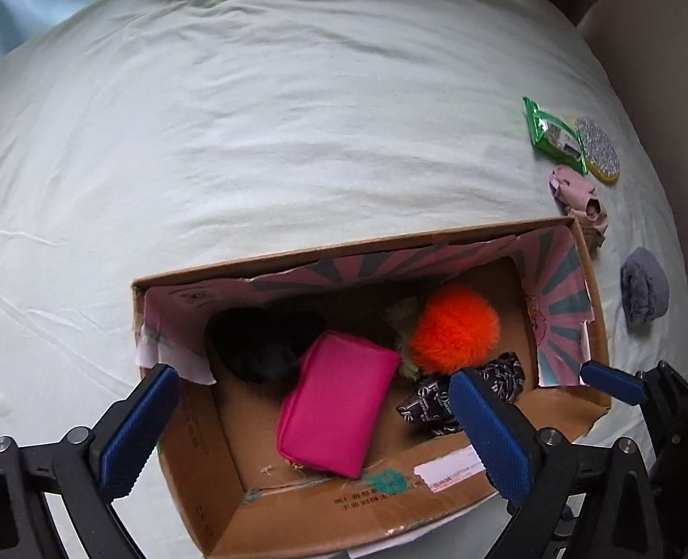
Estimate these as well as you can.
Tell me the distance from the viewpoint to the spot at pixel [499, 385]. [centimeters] 22.8 cm
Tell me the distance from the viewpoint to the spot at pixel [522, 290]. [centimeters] 28.6 cm
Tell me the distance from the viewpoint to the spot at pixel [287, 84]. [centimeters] 29.3 cm
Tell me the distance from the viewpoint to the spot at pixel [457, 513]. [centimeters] 14.6 cm
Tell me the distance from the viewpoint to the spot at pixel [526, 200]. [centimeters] 31.0 cm
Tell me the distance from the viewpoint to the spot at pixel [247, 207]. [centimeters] 26.1 cm
